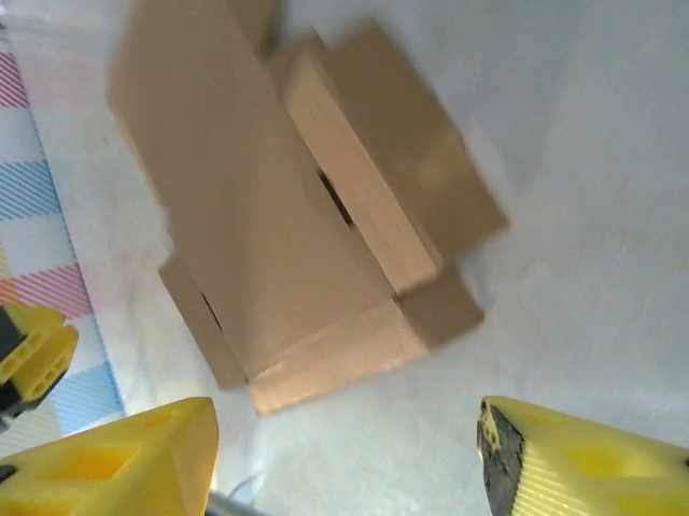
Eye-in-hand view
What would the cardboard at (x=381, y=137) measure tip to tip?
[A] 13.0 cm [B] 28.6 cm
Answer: A
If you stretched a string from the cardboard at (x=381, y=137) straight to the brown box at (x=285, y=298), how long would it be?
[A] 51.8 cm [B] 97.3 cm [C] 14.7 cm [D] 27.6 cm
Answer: C
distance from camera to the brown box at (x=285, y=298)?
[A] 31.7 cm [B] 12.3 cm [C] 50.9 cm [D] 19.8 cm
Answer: A
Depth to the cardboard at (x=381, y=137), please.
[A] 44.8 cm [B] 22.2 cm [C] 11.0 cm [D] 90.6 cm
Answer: B
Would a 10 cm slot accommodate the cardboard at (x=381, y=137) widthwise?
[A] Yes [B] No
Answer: A
